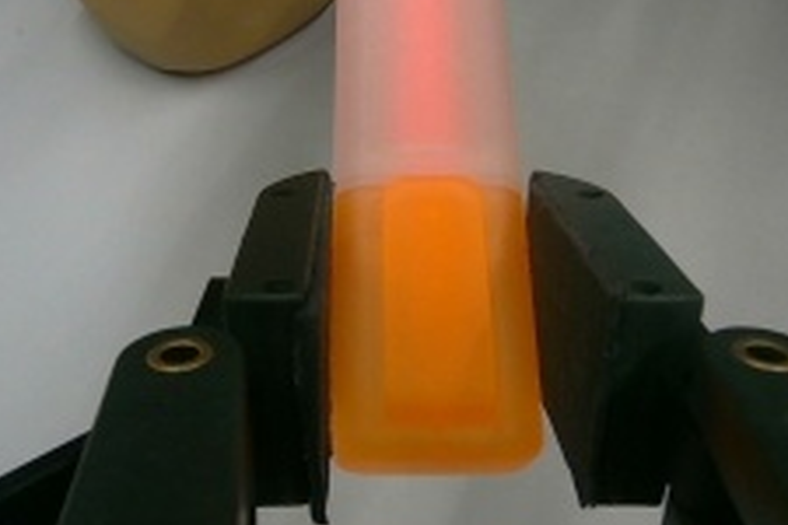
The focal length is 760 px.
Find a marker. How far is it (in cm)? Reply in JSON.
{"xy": [436, 414], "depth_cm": 8.1}
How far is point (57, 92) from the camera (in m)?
0.215
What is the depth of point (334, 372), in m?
0.085
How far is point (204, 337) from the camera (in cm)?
7.6
